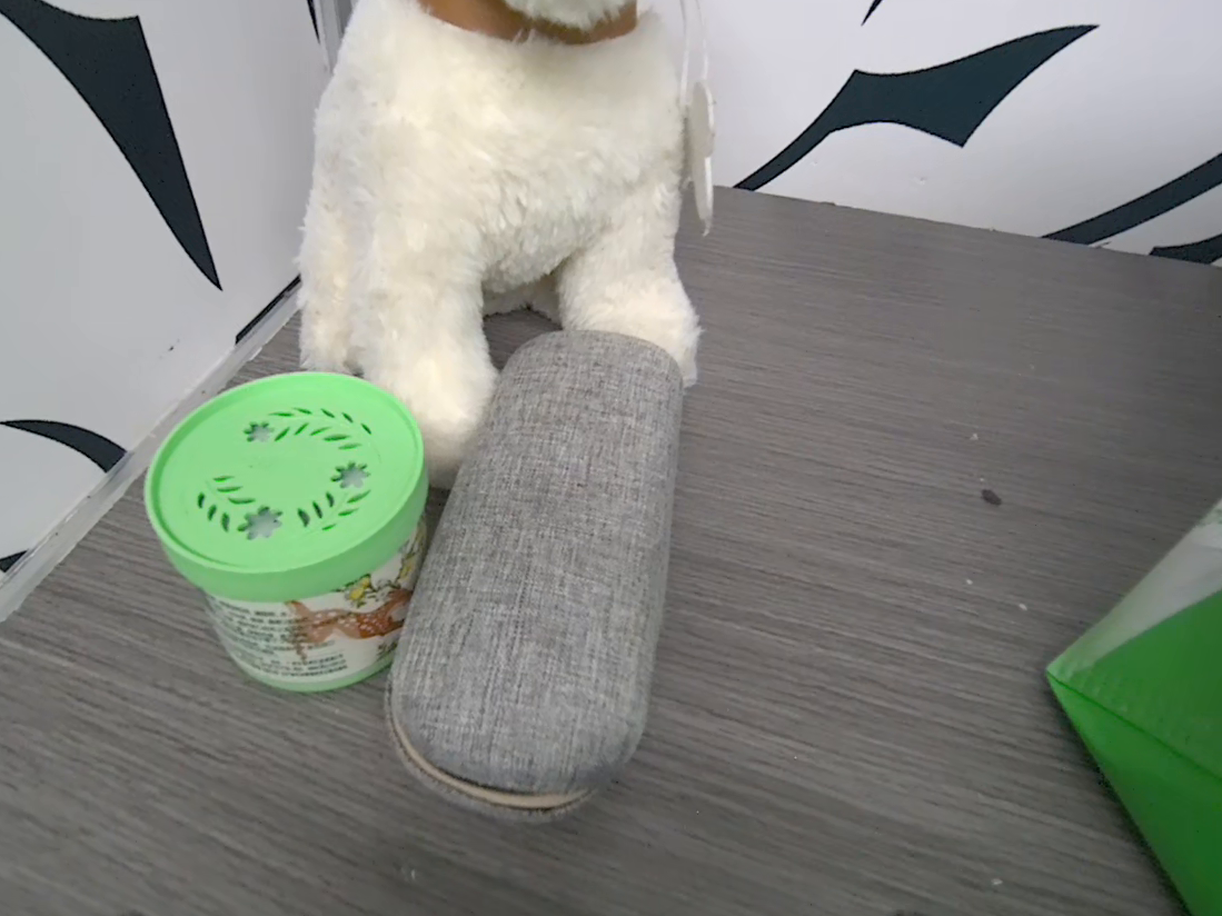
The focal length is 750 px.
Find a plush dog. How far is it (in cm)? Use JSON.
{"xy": [499, 126], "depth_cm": 19.8}
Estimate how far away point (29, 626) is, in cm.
21.4
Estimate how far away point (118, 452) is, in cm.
34.8
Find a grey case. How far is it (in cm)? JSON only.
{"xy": [535, 577], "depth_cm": 16.9}
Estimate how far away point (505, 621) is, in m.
0.162
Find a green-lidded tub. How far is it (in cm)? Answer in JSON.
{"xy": [289, 483], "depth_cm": 17.3}
